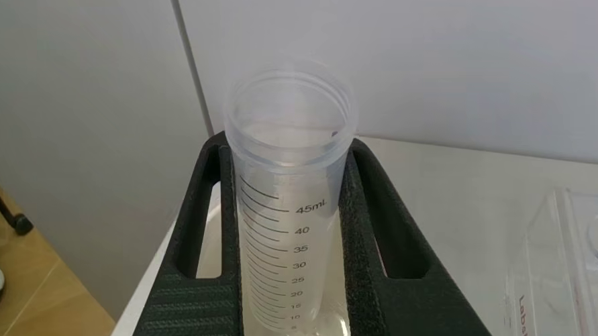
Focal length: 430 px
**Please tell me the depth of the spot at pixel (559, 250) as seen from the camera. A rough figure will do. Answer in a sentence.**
The estimated depth of the spot at pixel (559, 250) from the camera is 19 centimetres.

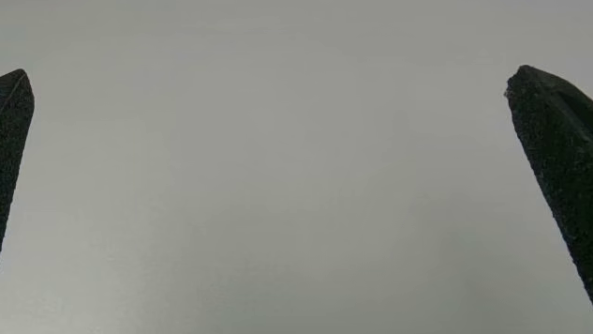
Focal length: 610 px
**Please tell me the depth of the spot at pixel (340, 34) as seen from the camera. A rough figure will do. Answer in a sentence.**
The estimated depth of the spot at pixel (340, 34) from the camera is 35 centimetres.

